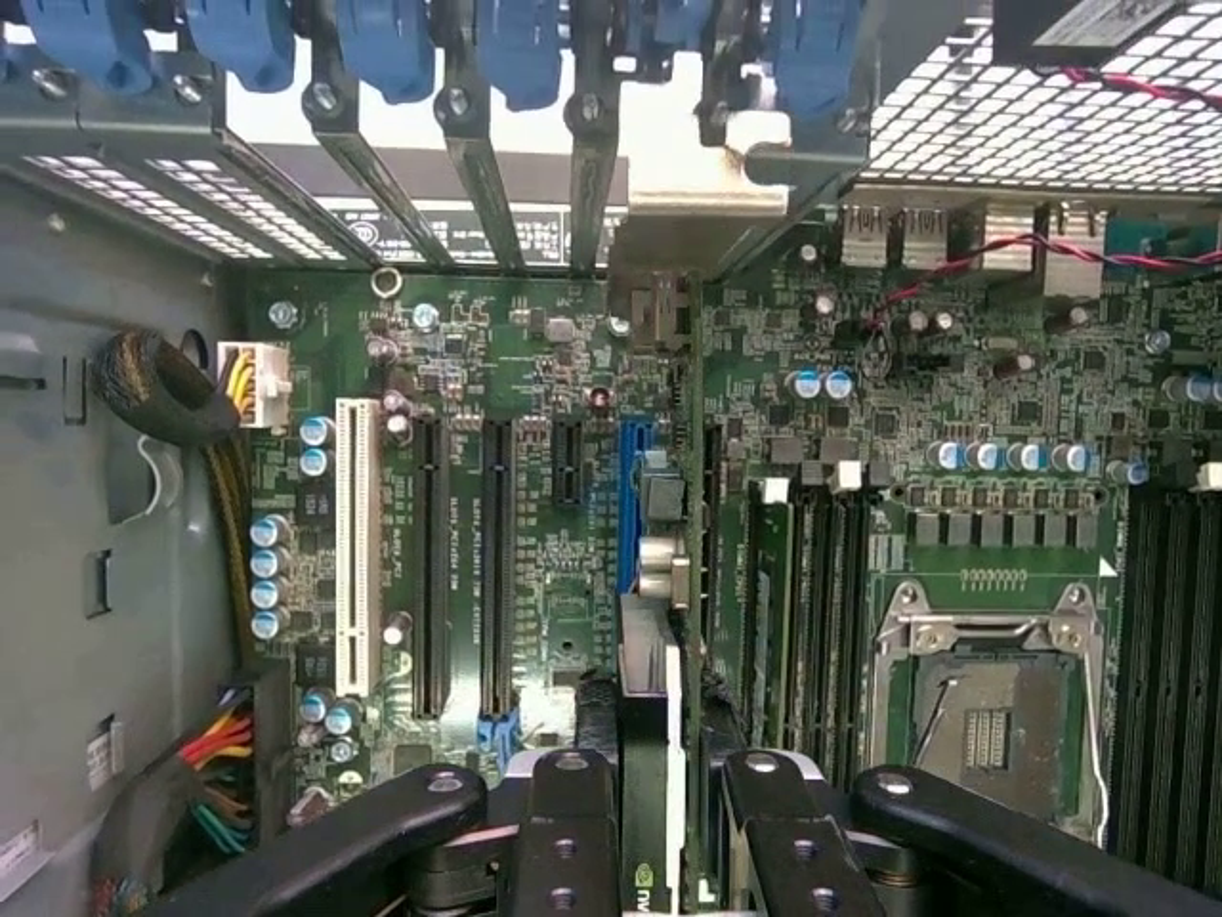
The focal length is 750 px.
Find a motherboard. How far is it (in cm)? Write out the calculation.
Pixel: (867, 495)
Edges: (255, 492), (1124, 535)
Apparent size = sqrt((1124 - 255)**2 + (535 - 492)**2) = 870 px
Physical size ~ 27.3 cm
Depth = focal length * physical size / apparent size = 750 * 27.3 / 870 = 23.5 cm
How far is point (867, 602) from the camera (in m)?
0.235
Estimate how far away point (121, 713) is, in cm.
17.4
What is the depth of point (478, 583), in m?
0.228
